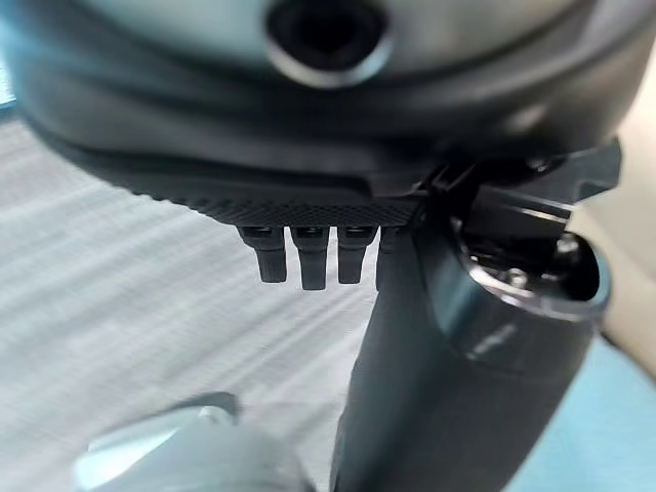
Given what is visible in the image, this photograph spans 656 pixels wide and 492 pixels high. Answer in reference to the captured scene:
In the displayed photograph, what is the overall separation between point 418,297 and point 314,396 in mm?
540

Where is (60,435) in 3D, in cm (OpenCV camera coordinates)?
(-43.3, 27.2, 47.0)

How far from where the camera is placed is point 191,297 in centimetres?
55.9

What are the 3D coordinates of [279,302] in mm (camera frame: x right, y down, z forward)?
(-120, 84, 583)

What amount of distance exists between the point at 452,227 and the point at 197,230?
606 mm

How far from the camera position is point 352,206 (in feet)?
0.244

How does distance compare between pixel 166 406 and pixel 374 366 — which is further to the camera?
pixel 166 406

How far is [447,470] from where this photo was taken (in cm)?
7.7

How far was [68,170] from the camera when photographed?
1.898 ft

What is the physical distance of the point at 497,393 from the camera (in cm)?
6.6

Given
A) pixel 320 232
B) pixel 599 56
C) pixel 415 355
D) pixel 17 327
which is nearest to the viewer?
pixel 599 56

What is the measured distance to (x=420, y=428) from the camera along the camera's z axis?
75 millimetres

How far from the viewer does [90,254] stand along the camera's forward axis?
0.541m

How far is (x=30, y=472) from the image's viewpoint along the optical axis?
0.451m

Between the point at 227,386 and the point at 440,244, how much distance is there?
560 millimetres

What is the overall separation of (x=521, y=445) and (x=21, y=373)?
0.699 meters

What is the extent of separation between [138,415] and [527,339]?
2.007ft

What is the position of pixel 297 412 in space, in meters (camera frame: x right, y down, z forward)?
(-0.078, 0.268, 0.539)

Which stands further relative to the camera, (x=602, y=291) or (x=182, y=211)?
(x=182, y=211)

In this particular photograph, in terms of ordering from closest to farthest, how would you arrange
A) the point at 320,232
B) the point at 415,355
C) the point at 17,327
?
1. the point at 415,355
2. the point at 320,232
3. the point at 17,327

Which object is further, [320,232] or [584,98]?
[320,232]

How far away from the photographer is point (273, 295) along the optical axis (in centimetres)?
58.4

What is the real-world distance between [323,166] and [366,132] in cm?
1.0
